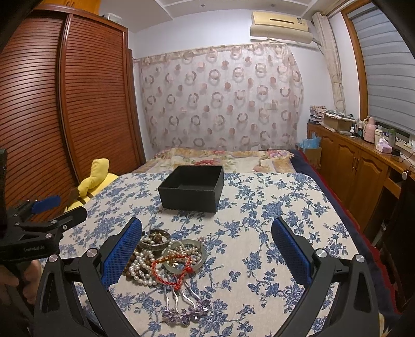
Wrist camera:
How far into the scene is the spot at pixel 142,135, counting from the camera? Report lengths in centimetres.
230.6

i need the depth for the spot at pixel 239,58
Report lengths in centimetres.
168.4

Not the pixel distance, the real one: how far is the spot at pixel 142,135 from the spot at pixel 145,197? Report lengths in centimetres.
217.6

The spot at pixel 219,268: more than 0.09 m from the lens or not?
Yes.

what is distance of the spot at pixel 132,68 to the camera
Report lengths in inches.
72.0

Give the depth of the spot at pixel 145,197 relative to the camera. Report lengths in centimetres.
41.5

